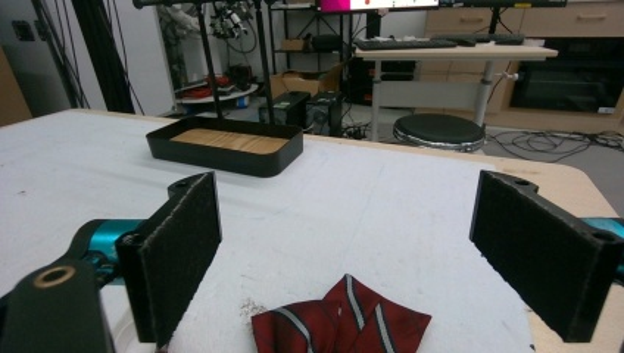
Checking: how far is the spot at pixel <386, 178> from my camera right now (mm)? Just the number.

363

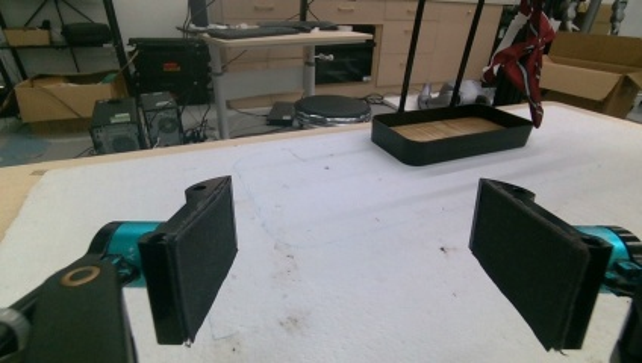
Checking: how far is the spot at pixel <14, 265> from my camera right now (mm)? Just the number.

223

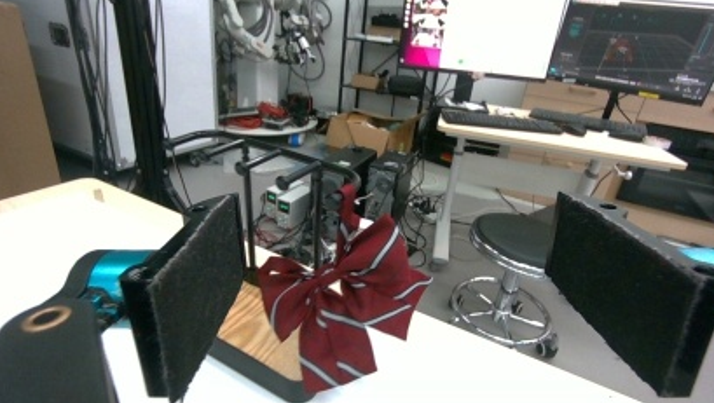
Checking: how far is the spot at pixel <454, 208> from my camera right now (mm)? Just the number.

2320

